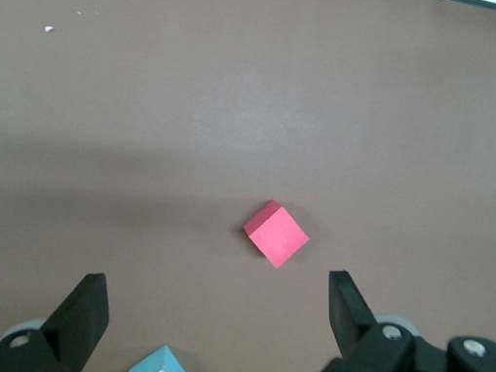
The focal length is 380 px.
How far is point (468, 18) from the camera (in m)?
0.59
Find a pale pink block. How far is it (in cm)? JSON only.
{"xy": [273, 229], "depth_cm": 49.8}
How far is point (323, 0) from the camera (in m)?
0.56
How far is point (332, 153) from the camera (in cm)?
56.8
